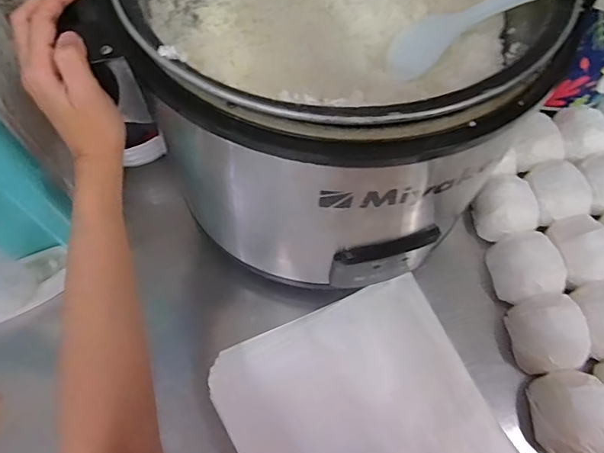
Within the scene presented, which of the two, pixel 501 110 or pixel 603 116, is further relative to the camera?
pixel 603 116

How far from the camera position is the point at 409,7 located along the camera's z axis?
47.2 cm

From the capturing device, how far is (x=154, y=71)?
1.006 ft

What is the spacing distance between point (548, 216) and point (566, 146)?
0.384ft

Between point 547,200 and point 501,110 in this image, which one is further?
point 547,200

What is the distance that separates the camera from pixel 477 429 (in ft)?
1.56

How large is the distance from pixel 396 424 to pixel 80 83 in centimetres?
43.1

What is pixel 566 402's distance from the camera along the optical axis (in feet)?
1.46

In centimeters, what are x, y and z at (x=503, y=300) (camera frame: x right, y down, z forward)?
(24.3, 8.8, 53.5)

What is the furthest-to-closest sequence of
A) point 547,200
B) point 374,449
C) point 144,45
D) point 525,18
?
point 547,200 > point 374,449 > point 525,18 > point 144,45

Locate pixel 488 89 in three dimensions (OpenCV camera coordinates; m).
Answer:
(0.122, -0.089, 0.291)

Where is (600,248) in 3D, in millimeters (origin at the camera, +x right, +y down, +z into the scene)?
(362, 27, 538)

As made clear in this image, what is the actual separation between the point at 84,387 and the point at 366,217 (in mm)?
303

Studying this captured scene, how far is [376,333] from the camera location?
51.6 centimetres

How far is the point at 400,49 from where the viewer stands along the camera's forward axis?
46.9 centimetres

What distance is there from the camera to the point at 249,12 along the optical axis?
51.0cm

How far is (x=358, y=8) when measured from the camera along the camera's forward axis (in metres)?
0.50

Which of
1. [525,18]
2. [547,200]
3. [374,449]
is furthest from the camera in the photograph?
[547,200]

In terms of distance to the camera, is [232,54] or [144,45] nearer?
[144,45]

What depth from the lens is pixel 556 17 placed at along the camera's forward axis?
12.84 inches

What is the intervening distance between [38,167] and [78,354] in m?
0.23

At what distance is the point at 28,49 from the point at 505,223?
51.2 centimetres

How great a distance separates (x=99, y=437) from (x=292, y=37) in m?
0.43
